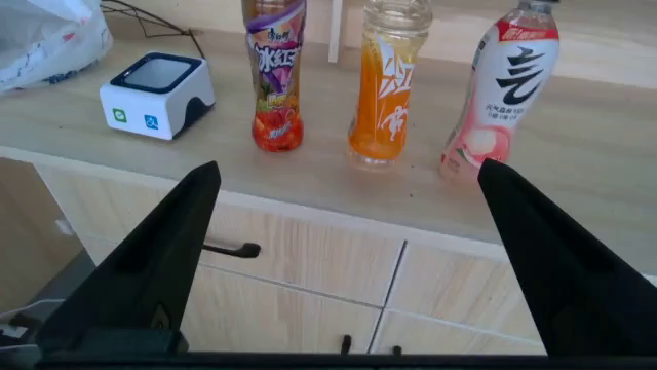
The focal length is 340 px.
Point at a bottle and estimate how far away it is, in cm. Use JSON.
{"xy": [516, 54], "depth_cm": 22.2}
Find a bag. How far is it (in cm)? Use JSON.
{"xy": [55, 37], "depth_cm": 52.2}
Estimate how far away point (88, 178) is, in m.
0.382
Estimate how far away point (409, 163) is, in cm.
41.4
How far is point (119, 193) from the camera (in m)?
0.380
